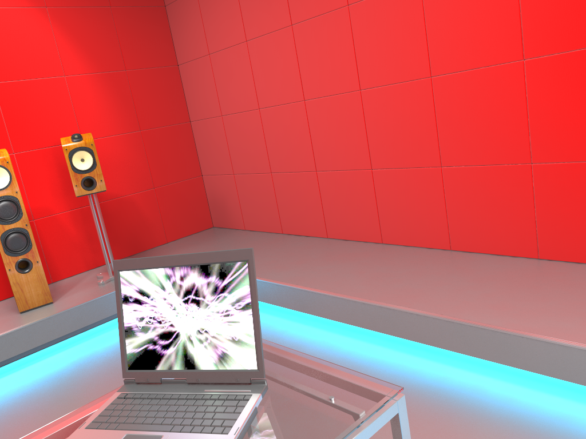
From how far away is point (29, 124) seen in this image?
371cm

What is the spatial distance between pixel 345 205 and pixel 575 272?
59.6 inches

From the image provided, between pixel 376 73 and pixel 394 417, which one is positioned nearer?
pixel 394 417

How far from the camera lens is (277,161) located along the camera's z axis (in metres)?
3.89

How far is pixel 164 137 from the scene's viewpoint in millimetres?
4441

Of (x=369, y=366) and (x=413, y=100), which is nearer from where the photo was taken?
(x=369, y=366)

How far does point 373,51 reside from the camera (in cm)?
299

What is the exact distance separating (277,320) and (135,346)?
6.57 ft

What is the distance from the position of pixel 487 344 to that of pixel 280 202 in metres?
2.24

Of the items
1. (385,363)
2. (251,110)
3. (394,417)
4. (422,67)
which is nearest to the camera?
(394,417)

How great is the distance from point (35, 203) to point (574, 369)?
11.7ft

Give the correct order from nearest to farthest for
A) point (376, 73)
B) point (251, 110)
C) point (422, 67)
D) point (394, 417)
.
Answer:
point (394, 417), point (422, 67), point (376, 73), point (251, 110)

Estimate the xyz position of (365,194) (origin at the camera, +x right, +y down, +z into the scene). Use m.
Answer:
(0.48, -0.17, 3.34)

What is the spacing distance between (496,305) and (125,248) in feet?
10.1

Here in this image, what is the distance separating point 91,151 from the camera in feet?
11.3

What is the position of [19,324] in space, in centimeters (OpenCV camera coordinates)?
(-165, 63, 307)

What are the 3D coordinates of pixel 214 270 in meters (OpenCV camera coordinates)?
(-0.16, 0.10, 1.05)

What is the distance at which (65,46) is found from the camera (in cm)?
385

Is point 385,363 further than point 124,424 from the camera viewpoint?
Yes

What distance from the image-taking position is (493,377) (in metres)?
2.11

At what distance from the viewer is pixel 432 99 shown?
2798mm

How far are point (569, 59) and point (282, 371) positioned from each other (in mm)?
2007

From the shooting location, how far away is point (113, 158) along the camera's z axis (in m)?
4.14
